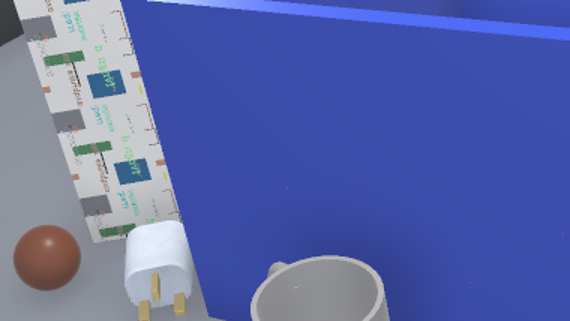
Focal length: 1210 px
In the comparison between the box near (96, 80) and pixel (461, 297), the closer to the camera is pixel (461, 297).
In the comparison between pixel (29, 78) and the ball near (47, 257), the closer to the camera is the ball near (47, 257).
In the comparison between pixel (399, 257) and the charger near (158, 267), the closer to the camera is pixel (399, 257).
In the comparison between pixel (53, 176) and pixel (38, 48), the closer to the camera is pixel (38, 48).
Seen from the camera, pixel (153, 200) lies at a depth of 32.6 inches.
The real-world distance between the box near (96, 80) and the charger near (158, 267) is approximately 4.9 inches.
